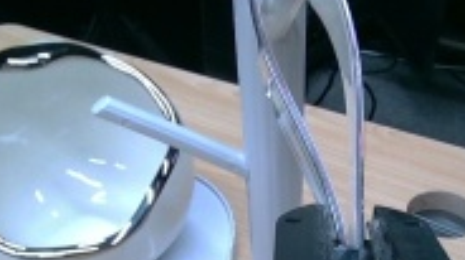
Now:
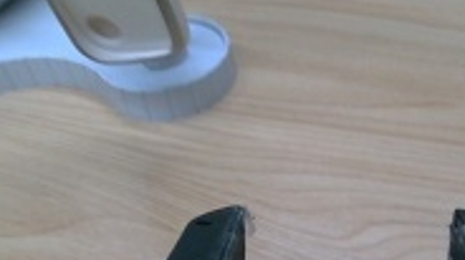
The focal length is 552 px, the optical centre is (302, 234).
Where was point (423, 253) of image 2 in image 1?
out of view
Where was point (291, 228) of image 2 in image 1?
out of view
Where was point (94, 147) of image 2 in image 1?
out of view
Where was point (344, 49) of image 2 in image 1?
out of view
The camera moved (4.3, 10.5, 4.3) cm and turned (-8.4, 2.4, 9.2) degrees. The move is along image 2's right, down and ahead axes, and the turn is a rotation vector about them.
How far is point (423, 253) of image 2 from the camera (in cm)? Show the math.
In image 1: out of view, so can't triangulate
Depth ~ 17.9 cm
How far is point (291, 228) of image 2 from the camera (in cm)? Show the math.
In image 1: out of view, so can't triangulate
Depth ~ 19.0 cm
